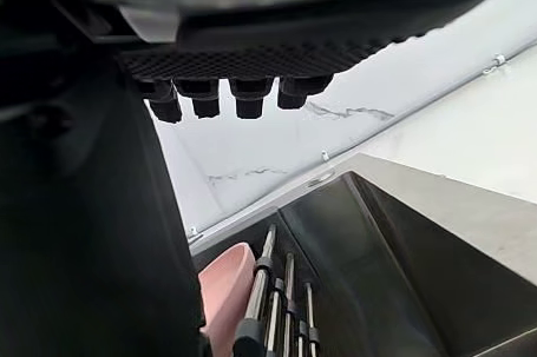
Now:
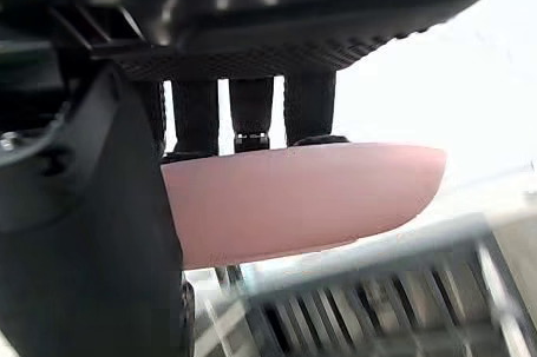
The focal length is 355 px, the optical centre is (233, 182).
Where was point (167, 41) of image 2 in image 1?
on the gripper
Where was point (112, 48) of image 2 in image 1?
on the gripper
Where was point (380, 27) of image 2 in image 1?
on the gripper
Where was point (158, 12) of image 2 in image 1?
on the gripper
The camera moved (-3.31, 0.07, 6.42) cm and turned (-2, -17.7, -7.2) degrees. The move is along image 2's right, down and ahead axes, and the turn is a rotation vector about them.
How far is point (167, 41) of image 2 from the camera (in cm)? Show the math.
Match in image 1: it moves with the camera, so can't triangulate
Estimated depth ≈ 5.9 cm
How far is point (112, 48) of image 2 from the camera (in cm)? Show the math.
Match in image 1: it moves with the camera, so can't triangulate
Estimated depth ≈ 6.0 cm
